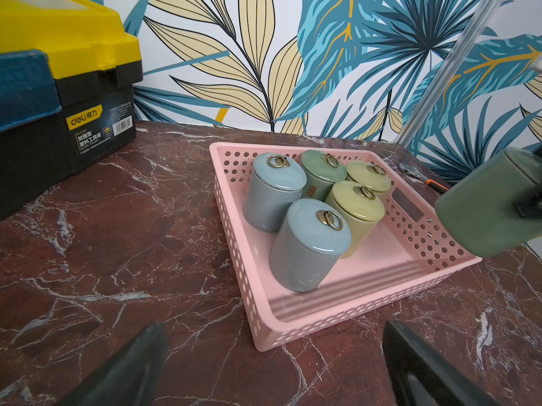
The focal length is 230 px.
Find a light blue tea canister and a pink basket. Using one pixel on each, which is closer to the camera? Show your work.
Light blue tea canister: pixel (314, 238), depth ≈ 24.6 cm
Pink basket: pixel (409, 255), depth ≈ 40.6 cm
Depths: 24.6 < 40.6
Answer: light blue tea canister
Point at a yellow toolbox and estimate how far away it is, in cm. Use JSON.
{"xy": [44, 58], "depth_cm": 22.5}
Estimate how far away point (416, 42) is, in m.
0.644
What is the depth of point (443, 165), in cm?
76.0
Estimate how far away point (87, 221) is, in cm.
28.5
